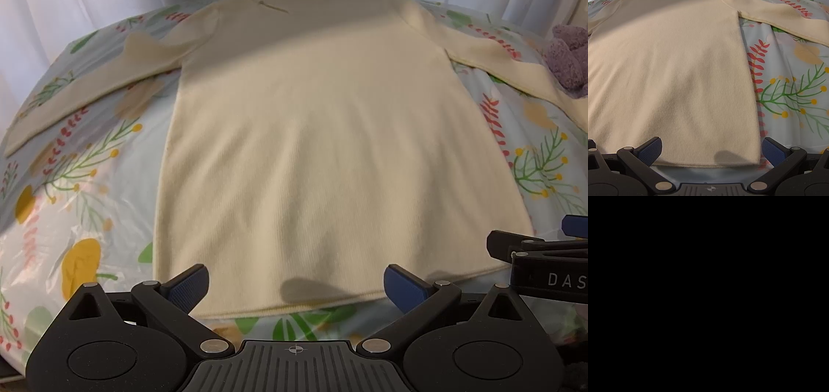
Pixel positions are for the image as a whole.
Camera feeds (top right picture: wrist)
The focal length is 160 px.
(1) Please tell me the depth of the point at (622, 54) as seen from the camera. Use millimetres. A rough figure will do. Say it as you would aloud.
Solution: two hundred ninety-one millimetres
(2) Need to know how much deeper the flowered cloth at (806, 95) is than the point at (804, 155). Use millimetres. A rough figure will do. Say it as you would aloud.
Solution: one hundred sixty-nine millimetres
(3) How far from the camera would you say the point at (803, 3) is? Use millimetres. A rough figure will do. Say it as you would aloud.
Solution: three hundred eighty-two millimetres
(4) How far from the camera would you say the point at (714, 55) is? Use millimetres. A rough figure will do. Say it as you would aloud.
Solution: two hundred seventy-nine millimetres
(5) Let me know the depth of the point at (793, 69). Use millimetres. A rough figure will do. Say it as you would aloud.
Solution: two hundred seventy-two millimetres
